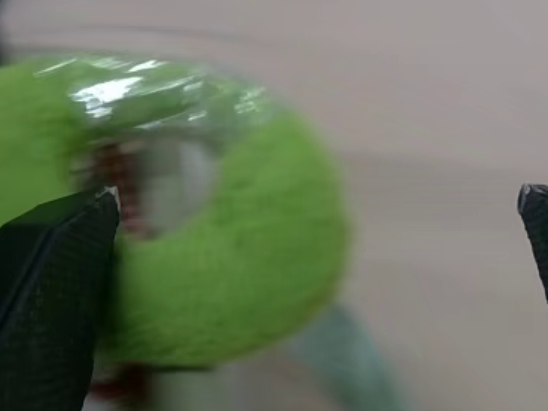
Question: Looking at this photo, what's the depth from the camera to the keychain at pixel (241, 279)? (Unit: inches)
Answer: 4.1 inches

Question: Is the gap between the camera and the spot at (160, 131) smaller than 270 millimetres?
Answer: yes

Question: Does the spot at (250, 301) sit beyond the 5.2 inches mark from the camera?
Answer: no

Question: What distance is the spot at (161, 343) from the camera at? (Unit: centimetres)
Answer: 9.7 centimetres

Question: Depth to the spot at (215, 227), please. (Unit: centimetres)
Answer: 10.9 centimetres

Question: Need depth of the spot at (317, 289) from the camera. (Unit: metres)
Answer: 0.108 metres

